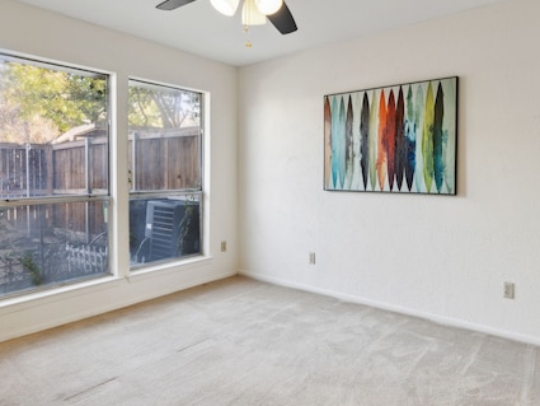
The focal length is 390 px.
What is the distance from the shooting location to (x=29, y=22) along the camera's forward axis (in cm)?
296

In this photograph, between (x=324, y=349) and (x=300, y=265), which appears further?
(x=300, y=265)

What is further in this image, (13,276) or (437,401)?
(13,276)

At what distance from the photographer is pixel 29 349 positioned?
9.39 feet

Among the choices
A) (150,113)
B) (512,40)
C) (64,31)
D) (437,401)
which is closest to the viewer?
(437,401)

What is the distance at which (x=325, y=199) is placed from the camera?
3.83 meters

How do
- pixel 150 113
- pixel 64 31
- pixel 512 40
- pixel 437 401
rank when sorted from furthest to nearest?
pixel 150 113 → pixel 64 31 → pixel 512 40 → pixel 437 401

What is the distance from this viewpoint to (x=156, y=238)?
404 cm

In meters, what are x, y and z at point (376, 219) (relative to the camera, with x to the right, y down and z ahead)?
(0.96, 0.14, 3.47)

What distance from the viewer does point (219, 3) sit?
5.75ft

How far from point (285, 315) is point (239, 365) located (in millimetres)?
897

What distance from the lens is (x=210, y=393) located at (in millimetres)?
2249

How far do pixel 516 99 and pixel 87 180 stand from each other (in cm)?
347

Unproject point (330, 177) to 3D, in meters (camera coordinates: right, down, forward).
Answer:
(0.60, -0.25, 3.74)

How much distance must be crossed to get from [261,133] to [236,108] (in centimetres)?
48

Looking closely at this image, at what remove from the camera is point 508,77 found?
105 inches

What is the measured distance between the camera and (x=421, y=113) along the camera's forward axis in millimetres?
3069

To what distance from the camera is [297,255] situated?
4112 mm

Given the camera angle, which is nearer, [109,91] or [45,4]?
[45,4]

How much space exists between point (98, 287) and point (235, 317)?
1.21m

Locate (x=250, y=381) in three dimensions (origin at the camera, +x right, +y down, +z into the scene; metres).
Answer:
(-0.10, 1.03, 2.36)

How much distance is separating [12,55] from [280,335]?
288 centimetres

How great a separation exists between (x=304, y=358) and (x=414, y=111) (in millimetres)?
2061
